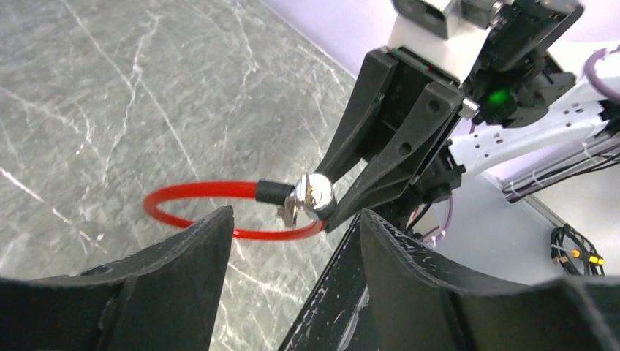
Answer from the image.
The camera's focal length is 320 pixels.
To grasp the green indicator light at (499, 96), the jaws have to slide right.
The fingertips would come level with the green indicator light at (499, 96) after a forward move of 161 millimetres.
